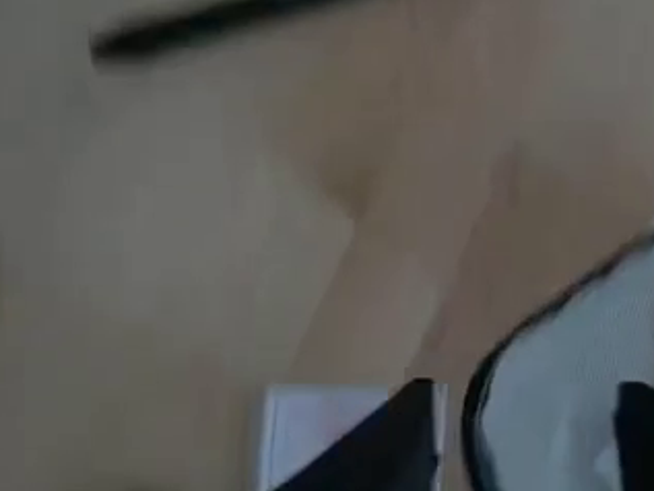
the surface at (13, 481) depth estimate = 20.9 cm
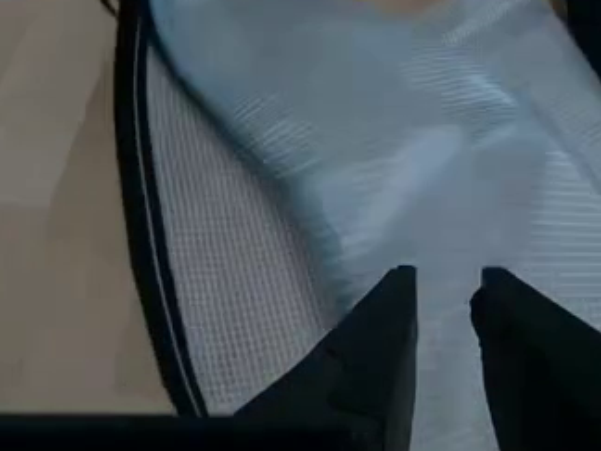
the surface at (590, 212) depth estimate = 25.9 cm
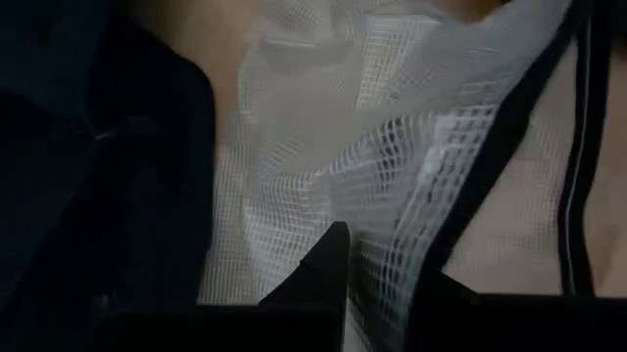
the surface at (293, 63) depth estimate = 23.9 cm
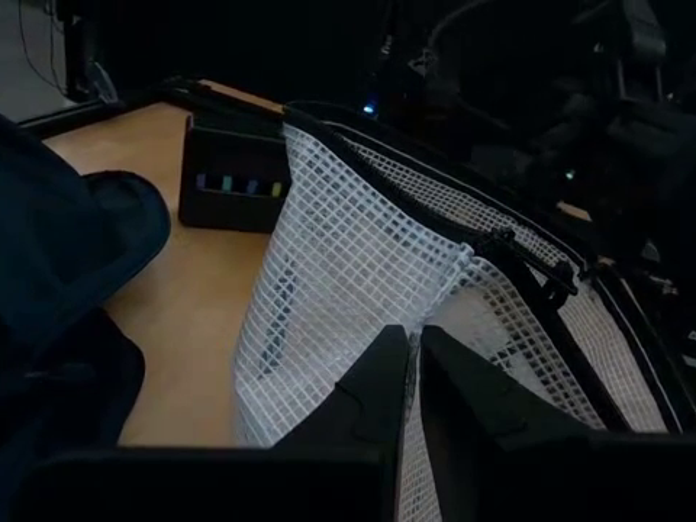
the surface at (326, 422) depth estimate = 6.2 cm
